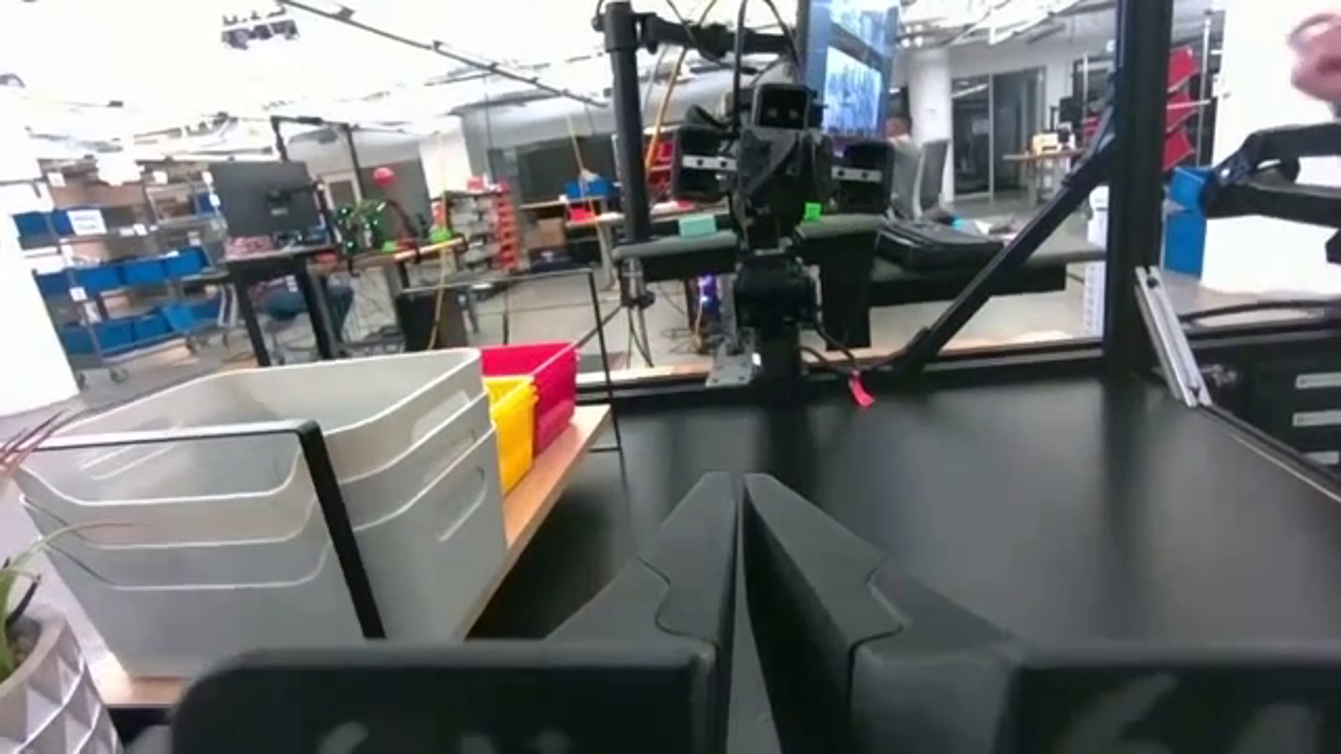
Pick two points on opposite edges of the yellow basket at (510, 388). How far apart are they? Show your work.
Real size: about 7.7 cm
Edge pixels: (508, 377), (524, 474)
Apparent size = sqrt((524 - 508)^2 + (474 - 377)^2) = 98 px
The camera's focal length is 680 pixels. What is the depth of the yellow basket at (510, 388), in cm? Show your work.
Depth = focal length * real size / apparent size = 680 * 7.7 / 98 = 53.4 cm
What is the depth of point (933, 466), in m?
0.475
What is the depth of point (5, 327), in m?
4.106
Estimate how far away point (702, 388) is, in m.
0.698
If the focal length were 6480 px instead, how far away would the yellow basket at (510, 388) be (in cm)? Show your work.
Depth = focal length * real size / apparent size = 6480 * 7.7 / 98 = 509.1 cm
